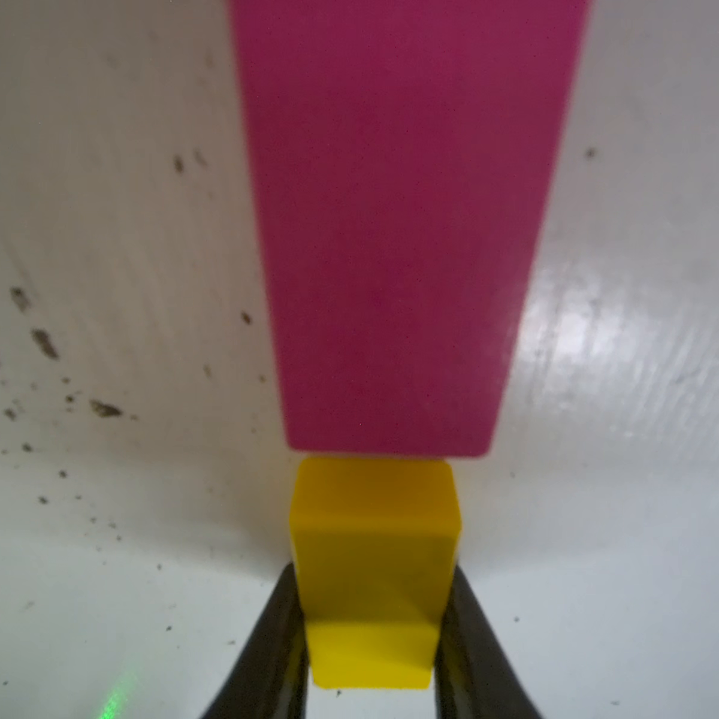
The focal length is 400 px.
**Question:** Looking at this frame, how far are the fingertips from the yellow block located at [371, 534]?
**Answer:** 3.7 centimeters

